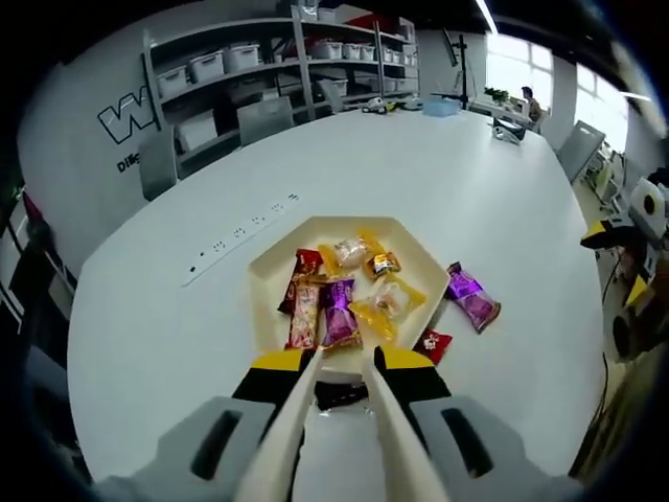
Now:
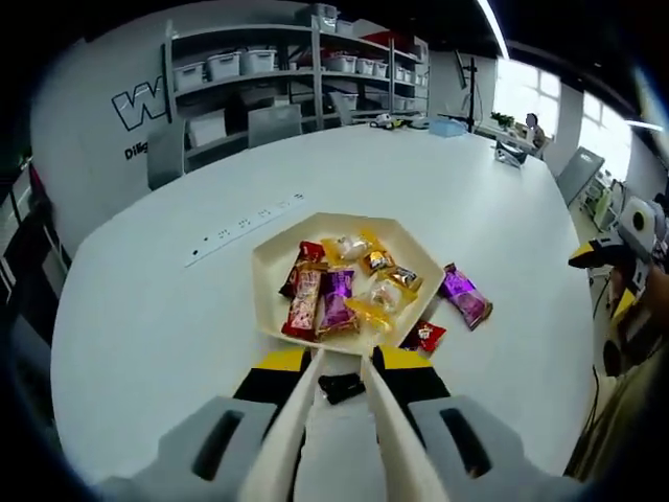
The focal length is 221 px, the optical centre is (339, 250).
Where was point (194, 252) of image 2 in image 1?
[192, 269]
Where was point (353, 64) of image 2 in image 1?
[339, 50]
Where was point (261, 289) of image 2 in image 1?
[260, 306]
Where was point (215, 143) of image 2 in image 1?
[208, 145]
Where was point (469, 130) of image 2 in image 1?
[464, 107]
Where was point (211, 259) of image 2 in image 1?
[208, 276]
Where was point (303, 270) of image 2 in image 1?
[300, 285]
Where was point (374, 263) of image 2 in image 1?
[378, 267]
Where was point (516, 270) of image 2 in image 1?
[524, 261]
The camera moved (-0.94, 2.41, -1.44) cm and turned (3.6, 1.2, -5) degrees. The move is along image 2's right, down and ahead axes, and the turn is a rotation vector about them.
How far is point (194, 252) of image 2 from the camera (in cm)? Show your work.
Same point in image 1: (192, 269)
Lens distortion: too large to triangulate
Depth by eye: about 30.9 cm
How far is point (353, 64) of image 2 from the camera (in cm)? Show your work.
Same point in image 1: (339, 50)
Lens distortion: too large to triangulate
Depth by eye: about 206.8 cm
